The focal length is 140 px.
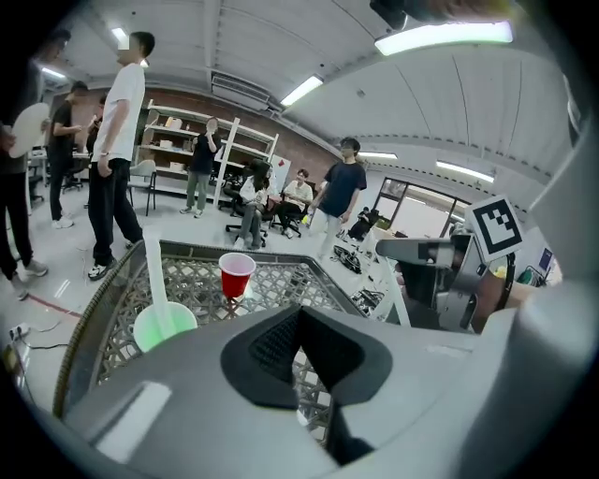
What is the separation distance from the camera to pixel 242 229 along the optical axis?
1.642 m

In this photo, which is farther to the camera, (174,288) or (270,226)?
(270,226)

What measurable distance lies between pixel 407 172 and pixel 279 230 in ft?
15.077

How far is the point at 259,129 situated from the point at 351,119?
2331 millimetres

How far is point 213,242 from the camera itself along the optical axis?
1.609m

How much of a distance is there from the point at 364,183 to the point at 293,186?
4.737 ft

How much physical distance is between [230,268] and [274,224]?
109.34 inches

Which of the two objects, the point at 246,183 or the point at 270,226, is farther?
the point at 270,226

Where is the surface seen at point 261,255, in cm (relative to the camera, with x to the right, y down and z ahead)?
(-12.8, 6.9, 48.9)

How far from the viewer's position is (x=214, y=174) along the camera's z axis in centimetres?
277.7

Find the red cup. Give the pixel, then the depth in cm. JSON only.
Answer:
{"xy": [236, 274], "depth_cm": 24.8}

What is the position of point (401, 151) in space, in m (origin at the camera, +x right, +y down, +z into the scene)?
(2.783, -2.308, 2.964)

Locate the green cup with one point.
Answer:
[165, 326]

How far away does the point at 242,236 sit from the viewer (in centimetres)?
166.5

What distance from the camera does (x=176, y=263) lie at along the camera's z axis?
307 mm

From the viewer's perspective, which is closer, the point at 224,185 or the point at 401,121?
the point at 401,121

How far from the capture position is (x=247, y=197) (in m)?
1.785

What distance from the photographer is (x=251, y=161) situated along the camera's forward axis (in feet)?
11.052

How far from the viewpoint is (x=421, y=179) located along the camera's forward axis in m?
3.439
